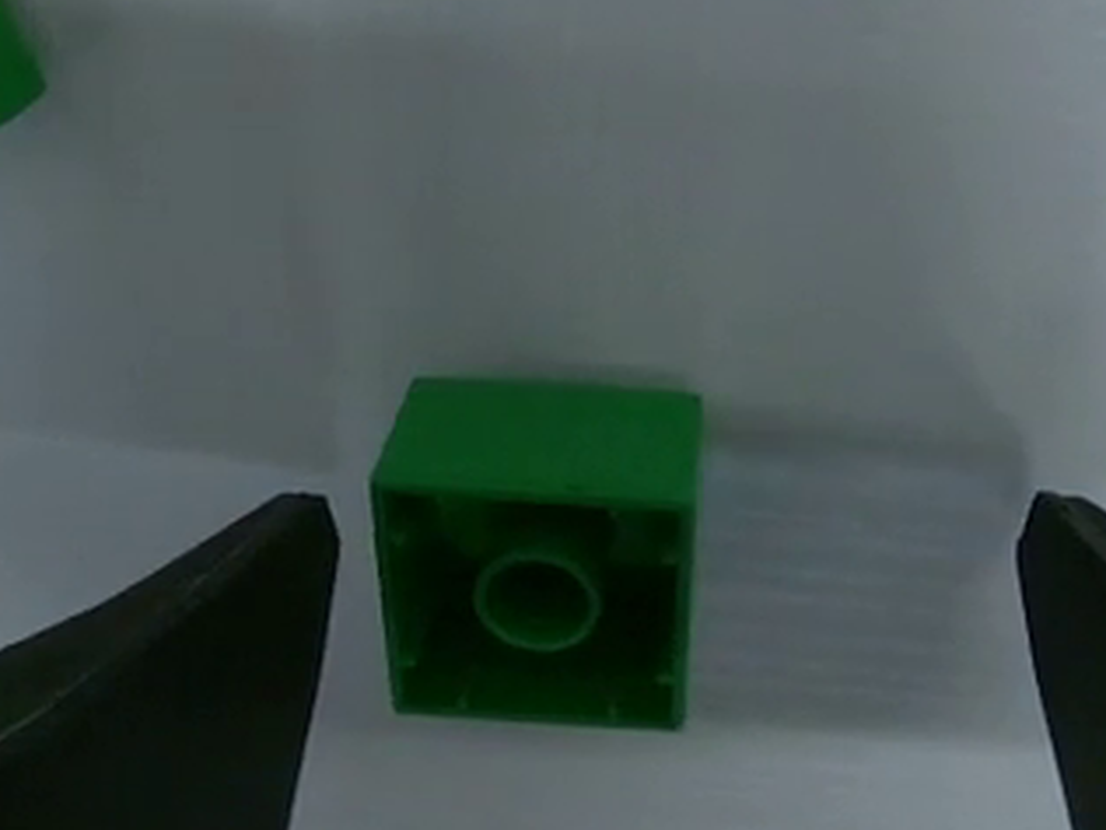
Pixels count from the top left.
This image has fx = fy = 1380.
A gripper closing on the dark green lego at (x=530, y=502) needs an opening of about 3.1 centimeters.
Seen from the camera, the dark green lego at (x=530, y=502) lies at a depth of 14.1 centimeters.
